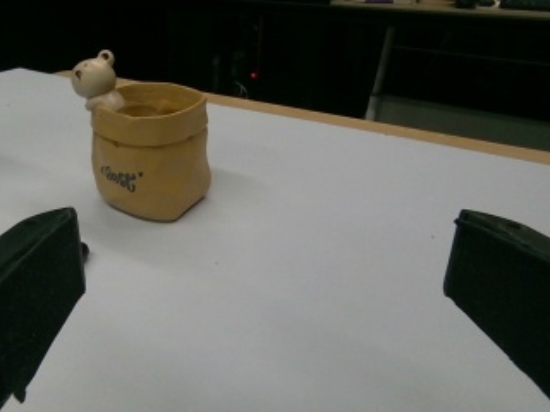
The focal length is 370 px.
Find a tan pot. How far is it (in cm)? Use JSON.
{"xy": [150, 136], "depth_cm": 22.2}
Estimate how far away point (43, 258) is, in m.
0.075
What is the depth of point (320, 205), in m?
0.280
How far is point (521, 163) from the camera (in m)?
0.342
